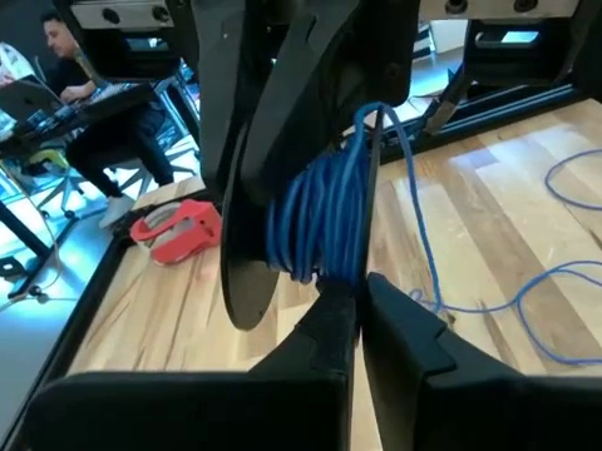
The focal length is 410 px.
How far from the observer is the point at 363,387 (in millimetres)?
336

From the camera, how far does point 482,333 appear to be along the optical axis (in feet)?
1.093

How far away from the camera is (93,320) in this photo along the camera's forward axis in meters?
0.552

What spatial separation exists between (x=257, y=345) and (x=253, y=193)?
0.346 m

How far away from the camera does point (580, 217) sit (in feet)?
1.272

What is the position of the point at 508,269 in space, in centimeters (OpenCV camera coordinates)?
(19.4, 4.2, 37.3)

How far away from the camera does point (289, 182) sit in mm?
103

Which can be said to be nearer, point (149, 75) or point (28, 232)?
point (149, 75)

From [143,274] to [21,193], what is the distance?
3260 mm

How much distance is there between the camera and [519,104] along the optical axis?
0.550m

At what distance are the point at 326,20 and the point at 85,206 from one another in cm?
357.4

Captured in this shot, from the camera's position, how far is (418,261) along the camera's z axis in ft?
1.385

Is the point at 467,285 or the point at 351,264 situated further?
the point at 467,285

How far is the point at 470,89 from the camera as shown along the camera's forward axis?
2.007 ft

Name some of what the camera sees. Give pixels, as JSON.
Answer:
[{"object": "coiled cord", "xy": [320, 213]}]

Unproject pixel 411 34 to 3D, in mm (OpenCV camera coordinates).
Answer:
(34, -59, 124)

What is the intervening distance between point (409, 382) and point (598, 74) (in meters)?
0.620
